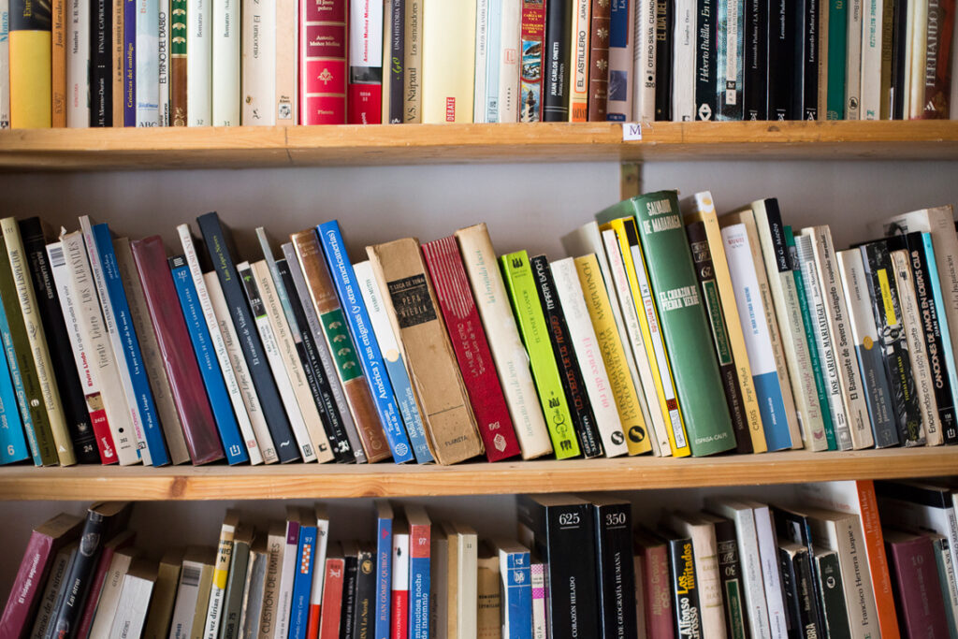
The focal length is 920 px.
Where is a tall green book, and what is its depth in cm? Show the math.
Pixel: (680, 317)
Edge pixels: (645, 195), (718, 451)
Size in the image = √((718 - 645)² + (451 - 195)²) = 266 px
Actual size ≈ 22.5 cm
Distance from the camera = focal length × actual size / size in the image = 920 × 22.5 / 266 = 77.8 cm
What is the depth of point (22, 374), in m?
0.755
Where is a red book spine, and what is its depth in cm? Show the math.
Pixel: (176, 351)
Edge pixels: (144, 239), (207, 462)
Size in the image = √((207 - 144)² + (462 - 239)²) = 232 px
Actual size ≈ 19.3 cm
Distance from the camera = focal length × actual size / size in the image = 920 × 19.3 / 232 = 76.5 cm
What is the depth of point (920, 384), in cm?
79.2
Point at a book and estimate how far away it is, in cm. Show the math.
Pixel: (363, 340)
Edge pixels: (325, 223), (403, 462)
Size in the image = √((403 - 325)² + (462 - 223)²) = 251 px
Actual size ≈ 21.2 cm
Distance from the camera = focal length × actual size / size in the image = 920 × 21.2 / 251 = 77.7 cm
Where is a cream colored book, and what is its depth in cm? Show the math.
Pixel: (729, 310)
Edge pixels: (699, 193), (763, 451)
Size in the image = √((763 - 699)² + (451 - 193)²) = 266 px
Actual size ≈ 22.9 cm
Distance from the camera = focal length × actual size / size in the image = 920 × 22.9 / 266 = 79.2 cm
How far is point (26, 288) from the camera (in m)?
0.753
